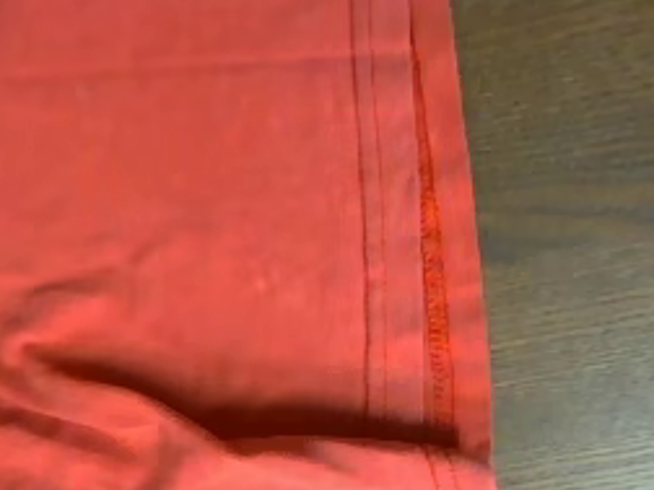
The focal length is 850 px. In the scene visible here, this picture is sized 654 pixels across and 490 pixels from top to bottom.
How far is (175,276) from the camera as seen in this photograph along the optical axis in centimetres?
28.4

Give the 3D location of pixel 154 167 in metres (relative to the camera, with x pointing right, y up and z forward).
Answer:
(-0.059, 0.026, 0.282)

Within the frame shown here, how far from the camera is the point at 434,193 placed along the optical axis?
281 millimetres

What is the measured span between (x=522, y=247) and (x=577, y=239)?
0.017 m

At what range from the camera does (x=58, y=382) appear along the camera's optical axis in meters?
0.285

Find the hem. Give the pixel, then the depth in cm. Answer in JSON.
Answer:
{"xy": [419, 190], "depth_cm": 28.1}

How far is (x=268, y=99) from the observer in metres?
0.280

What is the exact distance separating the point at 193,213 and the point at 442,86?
0.300 feet

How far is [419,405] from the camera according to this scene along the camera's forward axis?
28.4 cm

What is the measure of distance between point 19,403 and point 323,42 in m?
0.162

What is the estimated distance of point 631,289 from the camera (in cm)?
28.3

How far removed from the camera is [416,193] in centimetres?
28.1

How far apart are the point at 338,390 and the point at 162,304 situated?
6.6 centimetres

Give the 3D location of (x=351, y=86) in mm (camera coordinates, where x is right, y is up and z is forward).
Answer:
(7, 52, 279)

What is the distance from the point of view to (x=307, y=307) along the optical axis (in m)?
0.283
